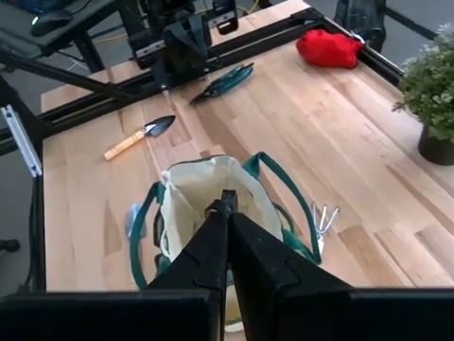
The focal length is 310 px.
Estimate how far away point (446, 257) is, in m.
0.404
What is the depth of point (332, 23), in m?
0.728
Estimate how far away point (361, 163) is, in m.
0.516
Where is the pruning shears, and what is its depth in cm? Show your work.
Location: (219, 84)
Opposite edges: (190, 104), (252, 66)
Apparent span = sqrt((252 - 190)**2 + (104 - 66)**2) = 73 px
Real span ~ 16.8 cm
Depth = focal length * real span / apparent span = 310 * 16.8 / 73 = 71.3 cm
